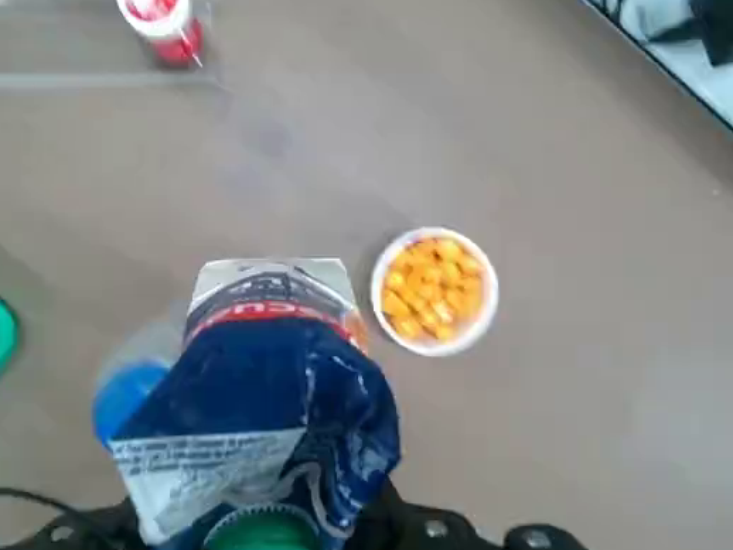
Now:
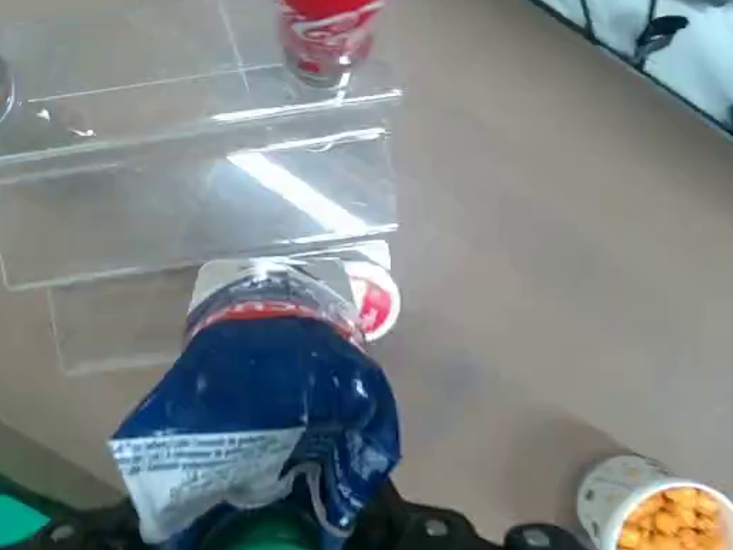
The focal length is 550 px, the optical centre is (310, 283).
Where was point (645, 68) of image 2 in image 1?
out of view
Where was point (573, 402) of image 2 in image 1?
[375, 178]
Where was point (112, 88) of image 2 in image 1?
out of view
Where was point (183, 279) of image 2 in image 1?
[32, 16]
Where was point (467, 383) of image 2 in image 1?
[280, 148]
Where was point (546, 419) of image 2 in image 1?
[349, 191]
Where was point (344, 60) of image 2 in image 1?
out of view
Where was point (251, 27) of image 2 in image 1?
out of view
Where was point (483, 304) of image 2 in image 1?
[299, 75]
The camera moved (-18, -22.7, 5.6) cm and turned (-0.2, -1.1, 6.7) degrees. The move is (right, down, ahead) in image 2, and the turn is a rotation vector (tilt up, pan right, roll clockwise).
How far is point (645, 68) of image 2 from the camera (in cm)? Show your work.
Same point in image 1: out of view, so can't triangulate
Estimated depth: about 47.1 cm
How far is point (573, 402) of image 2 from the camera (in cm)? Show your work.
Same point in image 1: (375, 178)
Lens distortion: small
Without the rotation = (375, 178) rotated by (0.2, 1.1, -6.7) degrees = (373, 168)
Shift in y = 168 - 402 = -234 px
Pixels from centre = 168 - 283 = -115 px
Depth = (focal length * move down - pixels from centre * move ahead) / shift = (550 * (-22.7) - (-115) * 5.6) / (-234) = (-12485 - (-644)) / (-234) = -11841 / (-234) = 50.6 cm
